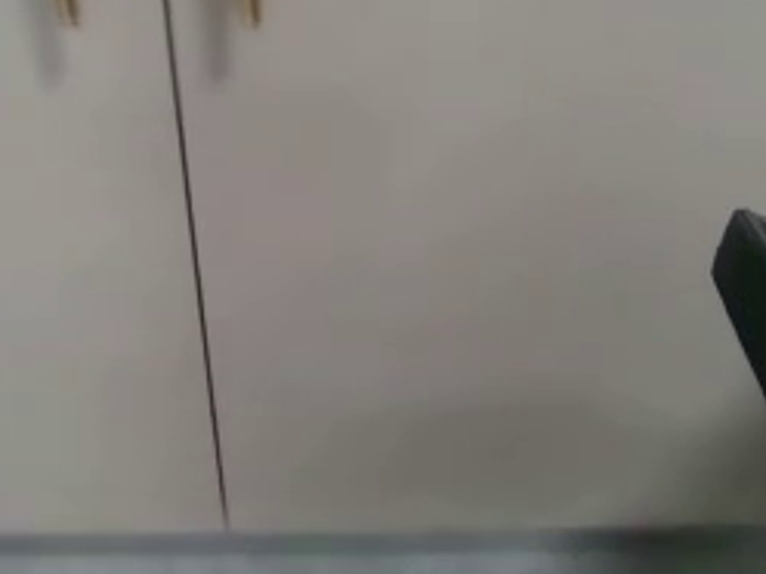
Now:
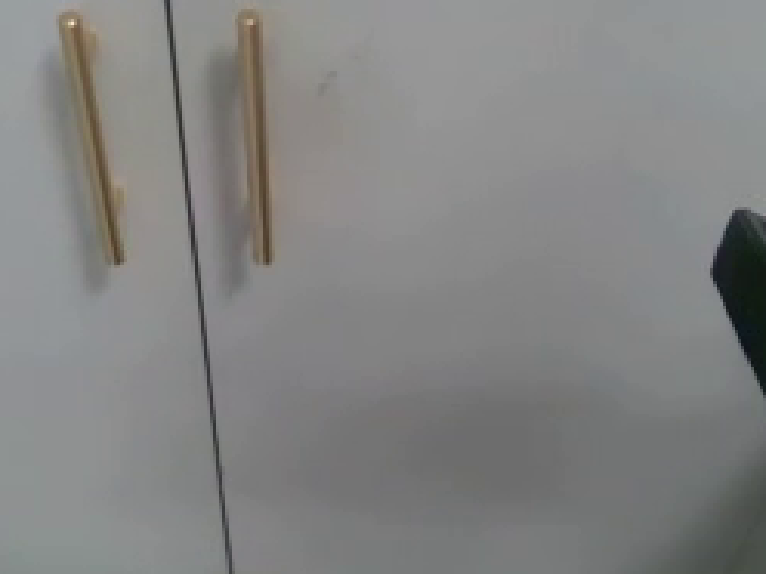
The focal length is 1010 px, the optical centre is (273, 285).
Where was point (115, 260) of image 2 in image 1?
[72, 21]
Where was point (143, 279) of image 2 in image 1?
[107, 57]
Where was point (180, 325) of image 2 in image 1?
[154, 126]
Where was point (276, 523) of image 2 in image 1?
[270, 396]
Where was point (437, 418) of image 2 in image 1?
[453, 255]
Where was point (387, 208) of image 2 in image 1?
out of view
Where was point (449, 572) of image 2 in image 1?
[465, 462]
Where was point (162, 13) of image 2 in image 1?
out of view
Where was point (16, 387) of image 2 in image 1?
out of view
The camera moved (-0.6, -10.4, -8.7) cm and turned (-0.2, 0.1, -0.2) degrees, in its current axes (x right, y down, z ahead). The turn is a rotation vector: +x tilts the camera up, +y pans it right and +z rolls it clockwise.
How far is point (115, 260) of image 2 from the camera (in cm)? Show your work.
Match in image 1: (72, 21)
Lens distortion: small
With the camera's turn undone = (72, 21) rotated by (0.2, -0.1, 0.2) degrees = (71, 16)
Disparity in y = 16 - 260 = -244 px
Pixels from centre = 16 - 285 = -269 px
Depth = (focal length × move down - pixels from centre × move ahead) / disparity = (1010 × (-10.4) - (-269) × (-8.7)) / (-244) = (-10504 - 2340.3) / (-244) = -12844.3 / (-244) = 52.6 cm
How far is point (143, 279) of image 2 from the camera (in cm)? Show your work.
Match in image 1: (107, 57)
Lens distortion: small
With the camera's turn undone = (107, 57) rotated by (0.2, -0.1, 0.2) degrees = (106, 53)
Disparity in y = 53 - 279 = -226 px
Pixels from centre = 53 - 285 = -232 px
Depth = (focal length × move down - pixels from centre × move ahead) / disparity = (1010 × (-10.4) - (-232) × (-8.7)) / (-226) = (-10504 - 2018.4) / (-226) = -12522.4 / (-226) = 55.4 cm
